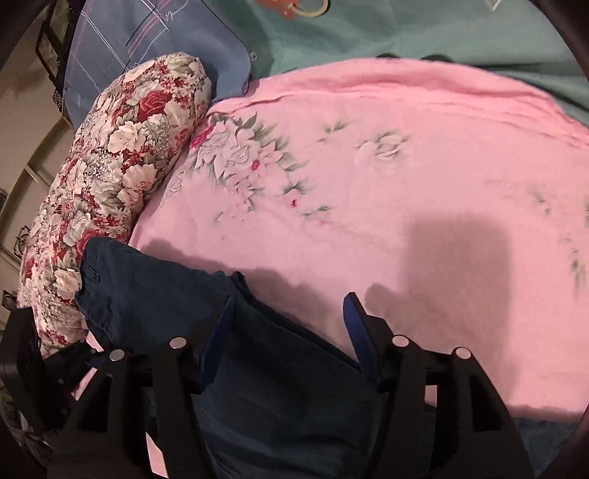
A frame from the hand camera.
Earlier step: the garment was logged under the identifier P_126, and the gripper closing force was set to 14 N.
[request] Let me check the distance from the red-and-white floral bolster pillow at (110,177) to the faint printed flower motif at (235,155).
[reply] 0.221 metres
[request] In terms of depth, which comes first from the camera: the dark pants at (279,386) or the faint printed flower motif at (235,155)?
[reply] the dark pants
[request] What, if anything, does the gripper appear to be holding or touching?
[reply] Dark navy fabric
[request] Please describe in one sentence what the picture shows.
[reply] The picture shows black gripper fingers over a dark navy cloth item lying on a pink, flower-patterned bed covering, with a floral pillow to the left and blue and green fabrics at the top.
[request] Estimate, in the real 3D scene, the distance from the dark pants at (279,386) to the surface at (250,268).
[reply] 0.106 metres
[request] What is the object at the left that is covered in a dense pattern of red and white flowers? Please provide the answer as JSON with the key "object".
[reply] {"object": "pillow"}
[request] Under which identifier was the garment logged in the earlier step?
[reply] P_126
[request] Measure the surface at (168,362) to the surface at (334,320), straight line.
[reply] 0.112 metres
